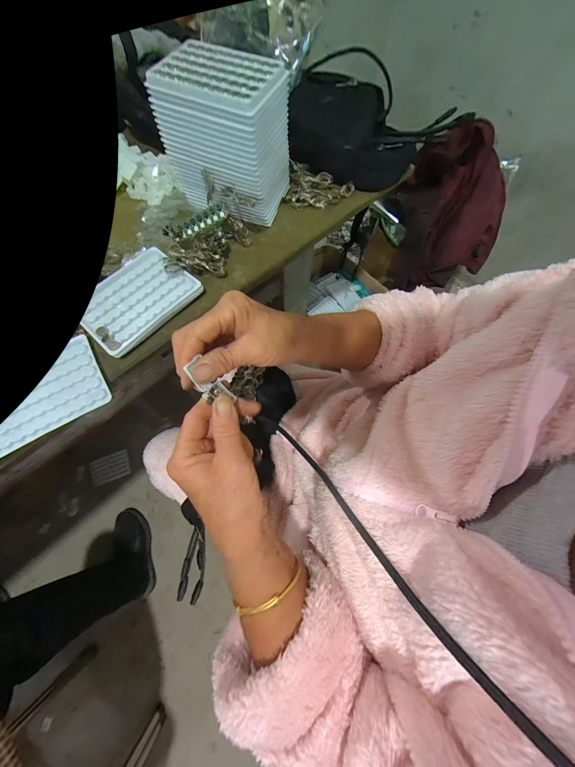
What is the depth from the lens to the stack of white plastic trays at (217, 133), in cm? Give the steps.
Edges: (202, 41), (202, 208)
Actual size parallel to the image plane: about 20.9 cm
Size in pixels = 208 - 41 = 167 px
Focal length: about 250 px
Depth = focal length * actual size / size in pixels = 250 * 20.9 / 167 = 31.3 cm
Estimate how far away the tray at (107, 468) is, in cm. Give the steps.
Edges: (90, 476), (129, 461)
Actual size parallel to the image plane: about 15.1 cm
Size in pixels = sqrt((129 - 90)^2 + (476 - 461)^2) = 42 px
Depth = focal length * actual size / size in pixels = 250 * 15.1 / 42 = 89.9 cm
